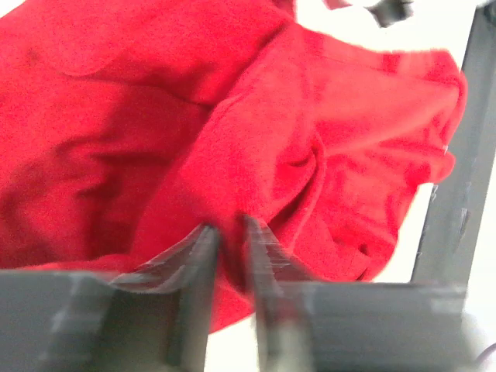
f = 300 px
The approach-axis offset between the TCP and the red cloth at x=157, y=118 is 9.2 cm.
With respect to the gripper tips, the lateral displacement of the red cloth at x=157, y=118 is 5.8 cm left.
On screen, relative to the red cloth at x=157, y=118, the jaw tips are lower.
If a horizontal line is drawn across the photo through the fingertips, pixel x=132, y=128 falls above it.
